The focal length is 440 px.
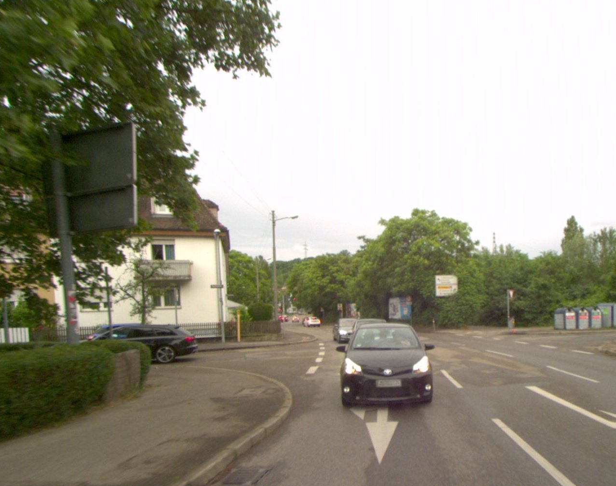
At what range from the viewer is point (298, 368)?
48.0 ft

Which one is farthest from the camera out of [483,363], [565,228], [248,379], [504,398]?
[565,228]

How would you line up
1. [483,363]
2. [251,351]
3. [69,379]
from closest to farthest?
[69,379] < [483,363] < [251,351]

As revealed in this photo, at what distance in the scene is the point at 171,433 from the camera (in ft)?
21.1

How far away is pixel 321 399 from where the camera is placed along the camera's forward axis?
362 inches

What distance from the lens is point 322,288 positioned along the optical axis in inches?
3108

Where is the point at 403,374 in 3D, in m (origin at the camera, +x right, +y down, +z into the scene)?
(1.62, 2.18, 7.04)

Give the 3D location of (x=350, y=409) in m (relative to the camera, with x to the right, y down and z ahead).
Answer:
(0.74, 2.82, 7.16)

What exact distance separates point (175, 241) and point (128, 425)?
23.2m

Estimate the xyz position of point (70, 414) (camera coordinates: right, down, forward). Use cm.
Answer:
(-346, 261, 708)

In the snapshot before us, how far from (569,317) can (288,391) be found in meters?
27.4

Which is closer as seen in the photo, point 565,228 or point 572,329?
point 572,329

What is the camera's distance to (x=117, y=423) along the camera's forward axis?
7326mm

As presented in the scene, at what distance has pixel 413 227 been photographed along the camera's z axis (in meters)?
39.8

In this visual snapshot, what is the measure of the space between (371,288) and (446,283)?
9.31m

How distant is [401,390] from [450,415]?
1.05 m

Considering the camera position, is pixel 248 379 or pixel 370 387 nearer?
pixel 370 387

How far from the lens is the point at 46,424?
21.0ft

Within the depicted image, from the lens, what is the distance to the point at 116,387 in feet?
28.3

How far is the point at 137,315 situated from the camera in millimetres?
29068

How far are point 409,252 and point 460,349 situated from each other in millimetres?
25015

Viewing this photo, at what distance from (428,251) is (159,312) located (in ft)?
83.8

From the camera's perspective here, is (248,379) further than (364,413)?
Yes
